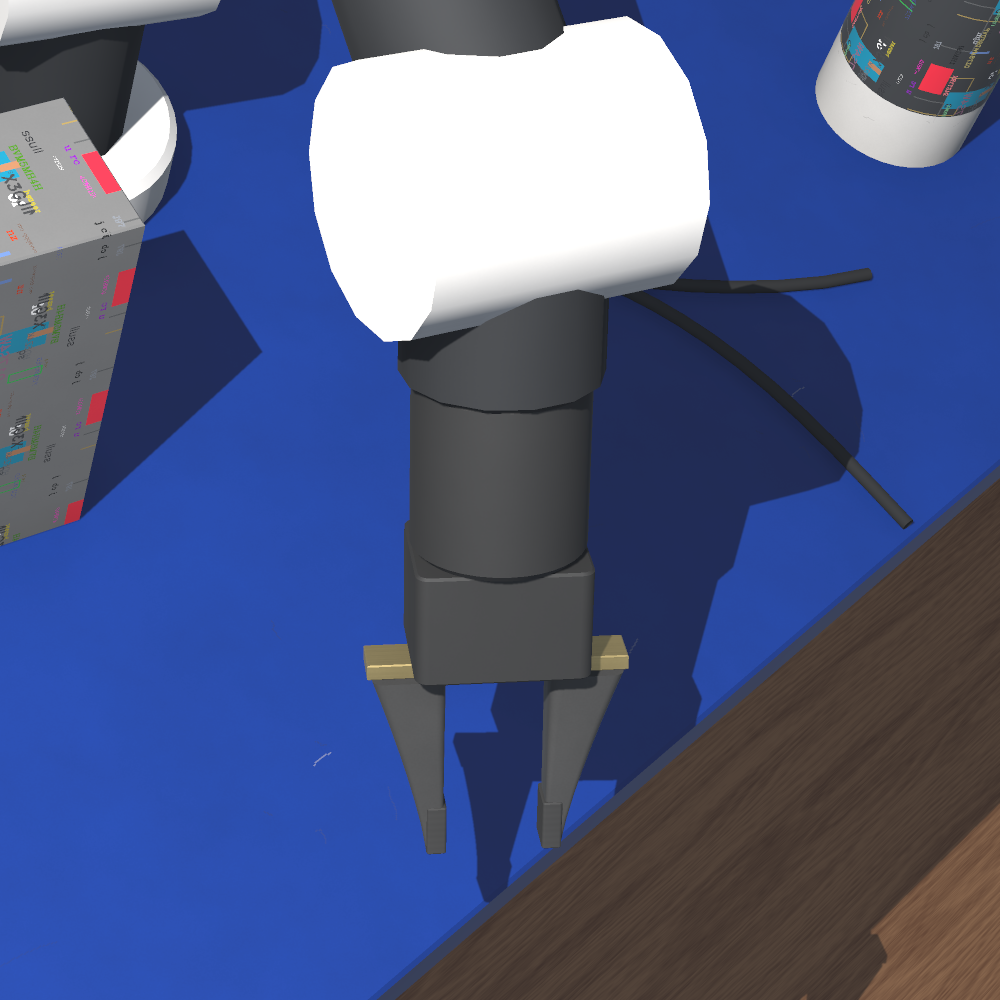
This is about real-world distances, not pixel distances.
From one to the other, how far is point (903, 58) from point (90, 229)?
54.1cm

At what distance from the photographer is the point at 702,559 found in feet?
4.207

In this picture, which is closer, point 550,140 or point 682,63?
point 550,140

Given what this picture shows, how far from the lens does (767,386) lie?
1.350 meters

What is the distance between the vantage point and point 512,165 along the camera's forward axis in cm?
86.9

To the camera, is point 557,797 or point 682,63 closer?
point 557,797

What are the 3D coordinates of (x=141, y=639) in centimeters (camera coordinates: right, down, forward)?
(-15.5, 6.0, 117.8)

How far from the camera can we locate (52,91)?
1.237m

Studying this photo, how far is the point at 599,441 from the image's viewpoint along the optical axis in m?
1.309

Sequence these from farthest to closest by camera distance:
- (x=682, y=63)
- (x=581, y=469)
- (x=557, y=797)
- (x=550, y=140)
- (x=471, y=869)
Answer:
(x=682, y=63) > (x=471, y=869) > (x=557, y=797) > (x=581, y=469) > (x=550, y=140)

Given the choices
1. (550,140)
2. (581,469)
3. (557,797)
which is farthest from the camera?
(557,797)

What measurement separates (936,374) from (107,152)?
0.432 meters

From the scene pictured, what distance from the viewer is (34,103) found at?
124.5cm

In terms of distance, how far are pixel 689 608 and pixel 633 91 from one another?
416mm

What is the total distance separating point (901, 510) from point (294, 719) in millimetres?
332

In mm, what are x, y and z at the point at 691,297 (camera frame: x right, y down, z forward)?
(97, -102, 1380)

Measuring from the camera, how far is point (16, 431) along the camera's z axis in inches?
44.11

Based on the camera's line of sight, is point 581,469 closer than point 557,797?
Yes

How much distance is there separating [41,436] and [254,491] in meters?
0.134

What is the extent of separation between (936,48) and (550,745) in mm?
554

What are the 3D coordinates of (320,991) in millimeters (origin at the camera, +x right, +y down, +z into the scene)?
(-72, 198, 1102)

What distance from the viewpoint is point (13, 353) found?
42.27 inches

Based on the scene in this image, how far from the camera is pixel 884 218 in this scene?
1449mm
